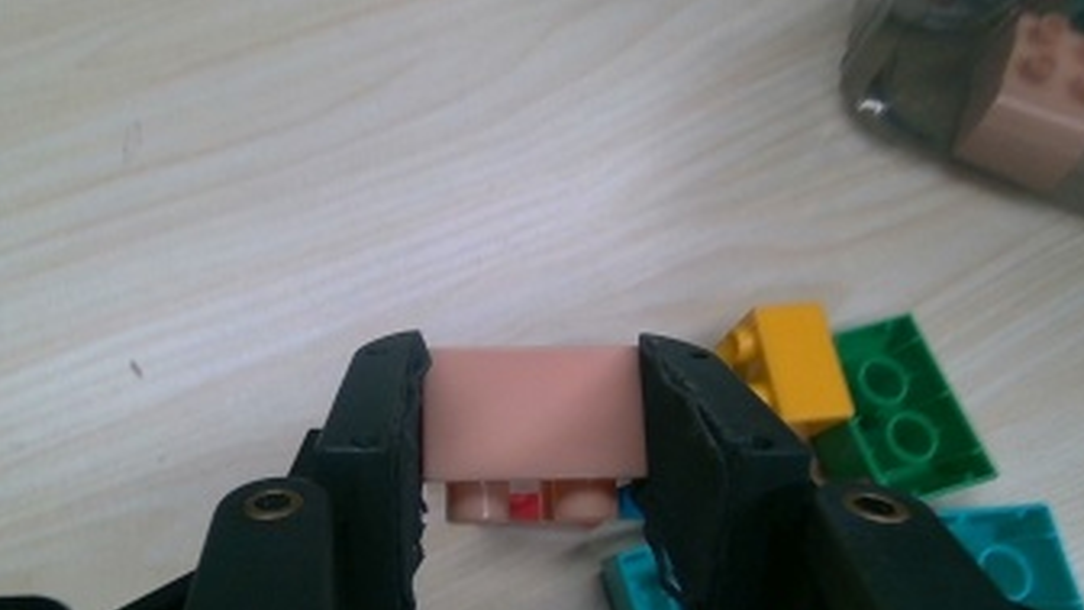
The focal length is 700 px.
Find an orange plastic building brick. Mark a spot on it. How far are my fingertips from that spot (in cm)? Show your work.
Where the fingertips would meet: pixel (530, 405), depth ≈ 11.4 cm
Orange plastic building brick: pixel (1033, 117), depth ≈ 21.8 cm
Ahead = object depth - fingertip depth = 21.8 - 11.4 = 10.4 cm
Right of the fingertips ≈ 16.7 cm
Down from the fingertips ≈ -8.3 cm
Total distance = √(ahead² + right² + down²) = √(10.4² + 16.7² + (-8.3)²) = 21.4 cm
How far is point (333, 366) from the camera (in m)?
0.207
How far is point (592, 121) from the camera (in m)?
0.241
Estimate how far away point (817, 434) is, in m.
0.193
